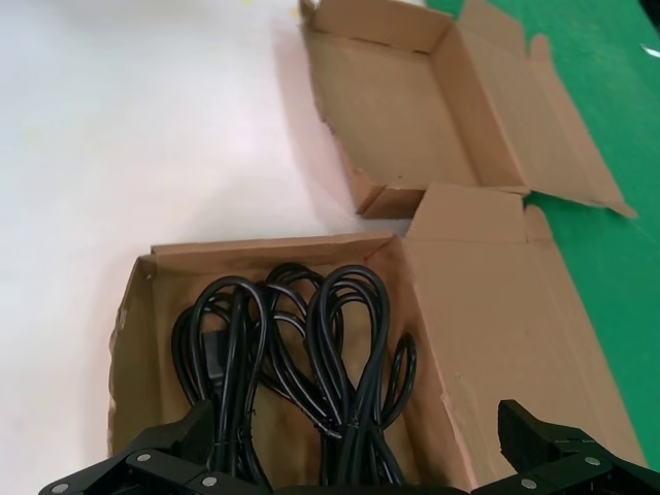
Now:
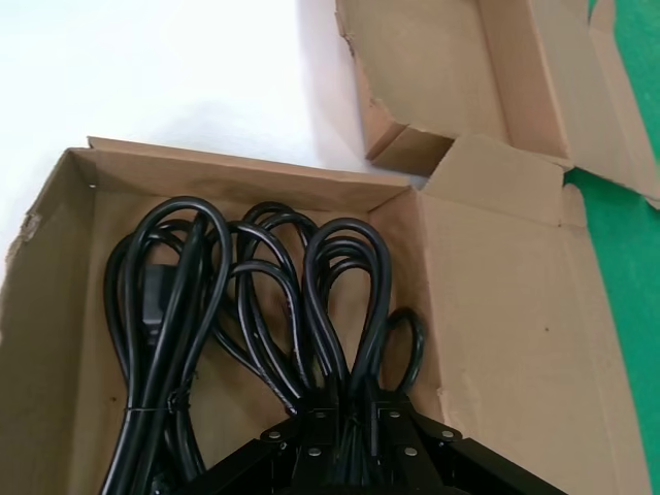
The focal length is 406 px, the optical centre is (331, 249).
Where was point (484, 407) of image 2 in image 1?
[481, 405]
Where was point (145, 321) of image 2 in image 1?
[210, 376]
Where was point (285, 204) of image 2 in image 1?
[297, 263]
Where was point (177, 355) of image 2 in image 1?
[239, 398]
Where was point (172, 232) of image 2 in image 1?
[216, 303]
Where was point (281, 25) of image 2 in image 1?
[270, 114]
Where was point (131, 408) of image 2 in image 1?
[213, 444]
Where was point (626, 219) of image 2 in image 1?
[587, 223]
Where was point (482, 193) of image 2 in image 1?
[454, 229]
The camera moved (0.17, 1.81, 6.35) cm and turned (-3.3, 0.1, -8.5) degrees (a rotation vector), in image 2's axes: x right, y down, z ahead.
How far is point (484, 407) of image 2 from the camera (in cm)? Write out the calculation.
In image 1: (481, 405)
Lens distortion: small
With the camera's turn undone = (481, 405) rotated by (3.3, -0.1, 8.5) degrees = (455, 398)
Parallax in x = 455 - 484 = -29 px
Pixels from centre = 455 - 331 = 124 px
Depth = (focal length × move right - pixels from centre × move ahead) / parallax = (406 × 0.17 - 124 × 6.35) / (-29) = (69.02 - 787.4) / (-29) = -718.38 / (-29) = 24.8 cm
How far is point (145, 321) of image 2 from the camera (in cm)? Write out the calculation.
In image 1: (210, 376)
Lens distortion: small
With the camera's turn undone = (210, 376) rotated by (3.3, -0.1, 8.5) degrees = (196, 332)
Parallax in x = 196 - 145 = 51 px
Pixels from centre = 196 - 331 = -135 px
Depth = (focal length × move right - pixels from centre × move ahead) / parallax = (406 × 0.17 - (-135) × 6.35) / 51 = (69.02 - (-857.25)) / 51 = 926.27 / 51 = 18.2 cm
